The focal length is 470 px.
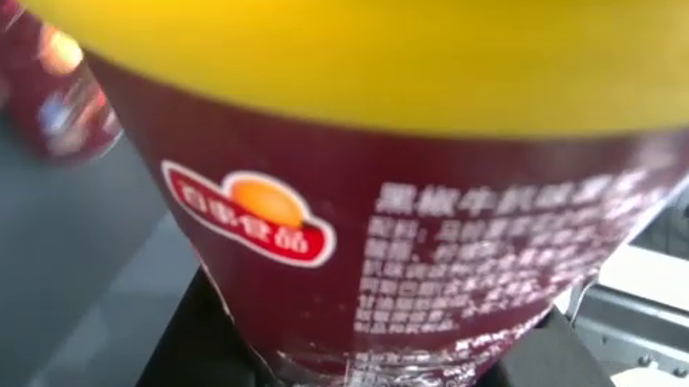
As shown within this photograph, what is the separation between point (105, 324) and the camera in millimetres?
214

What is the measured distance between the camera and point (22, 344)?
0.662 ft

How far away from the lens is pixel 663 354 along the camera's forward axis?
0.386 meters

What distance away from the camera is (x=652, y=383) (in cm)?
38.0

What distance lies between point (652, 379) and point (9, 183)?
484 mm

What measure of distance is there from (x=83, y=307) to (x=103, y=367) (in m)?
0.033

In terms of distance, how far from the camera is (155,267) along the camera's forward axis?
23.8cm

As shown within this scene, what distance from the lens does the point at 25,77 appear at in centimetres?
23.6

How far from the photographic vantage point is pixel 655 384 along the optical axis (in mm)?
379

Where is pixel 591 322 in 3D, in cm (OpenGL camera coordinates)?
(21.3, -11.2, -41.3)

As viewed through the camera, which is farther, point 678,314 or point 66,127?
point 678,314

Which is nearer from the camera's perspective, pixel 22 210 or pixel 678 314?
pixel 22 210

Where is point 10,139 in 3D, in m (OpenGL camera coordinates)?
(-0.210, 0.034, -0.280)

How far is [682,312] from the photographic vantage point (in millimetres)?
378

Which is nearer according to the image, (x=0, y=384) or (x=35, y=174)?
(x=0, y=384)

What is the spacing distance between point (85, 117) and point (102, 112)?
1.2 cm
